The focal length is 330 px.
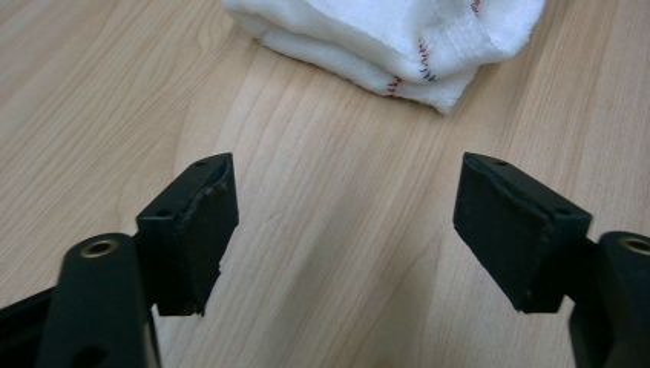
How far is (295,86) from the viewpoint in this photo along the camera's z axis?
0.168 m

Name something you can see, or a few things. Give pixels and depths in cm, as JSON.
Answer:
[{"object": "cloth", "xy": [399, 39], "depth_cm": 14.5}]

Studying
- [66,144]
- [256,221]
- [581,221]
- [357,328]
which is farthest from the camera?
[66,144]

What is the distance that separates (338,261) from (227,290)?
0.044 m

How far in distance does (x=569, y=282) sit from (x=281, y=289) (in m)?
0.092

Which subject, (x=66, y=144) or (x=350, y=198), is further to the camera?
(x=66, y=144)

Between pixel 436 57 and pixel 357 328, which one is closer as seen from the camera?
pixel 357 328

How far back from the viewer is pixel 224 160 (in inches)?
3.75

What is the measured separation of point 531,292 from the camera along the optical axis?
0.073 m

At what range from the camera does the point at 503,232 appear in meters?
0.080

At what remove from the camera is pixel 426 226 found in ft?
0.438

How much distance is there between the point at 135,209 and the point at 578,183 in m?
0.189

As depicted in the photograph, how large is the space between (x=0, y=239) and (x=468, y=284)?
0.198m

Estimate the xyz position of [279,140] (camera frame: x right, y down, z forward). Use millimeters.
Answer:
(-21, -21, 156)

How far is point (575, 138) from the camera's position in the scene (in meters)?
0.144

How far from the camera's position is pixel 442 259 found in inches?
5.03

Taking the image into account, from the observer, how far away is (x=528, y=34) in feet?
0.486

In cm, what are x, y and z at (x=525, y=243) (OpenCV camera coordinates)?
(4.4, 1.3, 7.3)
